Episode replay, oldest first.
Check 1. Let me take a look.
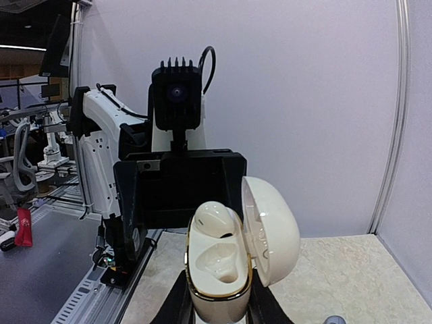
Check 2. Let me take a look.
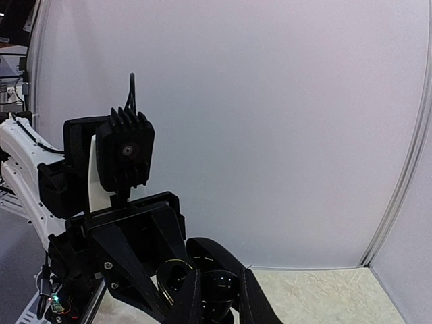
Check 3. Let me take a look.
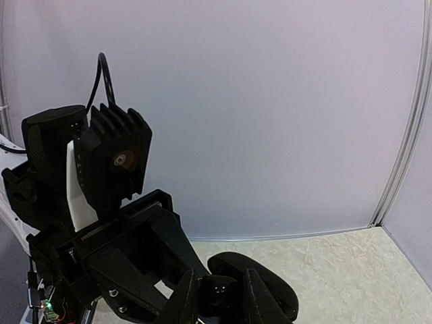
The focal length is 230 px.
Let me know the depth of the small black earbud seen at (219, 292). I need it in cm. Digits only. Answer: 8.2
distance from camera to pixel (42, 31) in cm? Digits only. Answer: 31.6
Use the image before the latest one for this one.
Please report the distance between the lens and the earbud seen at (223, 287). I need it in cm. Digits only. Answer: 8.3
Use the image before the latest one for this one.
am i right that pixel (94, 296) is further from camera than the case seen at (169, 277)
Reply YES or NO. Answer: YES
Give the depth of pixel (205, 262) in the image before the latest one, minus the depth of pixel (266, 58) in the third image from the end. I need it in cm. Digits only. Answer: -44.8
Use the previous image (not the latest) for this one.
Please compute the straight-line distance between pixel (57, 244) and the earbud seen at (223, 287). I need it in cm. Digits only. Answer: 33.6
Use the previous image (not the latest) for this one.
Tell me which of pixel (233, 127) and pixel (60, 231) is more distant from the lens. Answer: pixel (233, 127)
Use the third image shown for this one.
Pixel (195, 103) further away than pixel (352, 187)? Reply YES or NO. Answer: NO
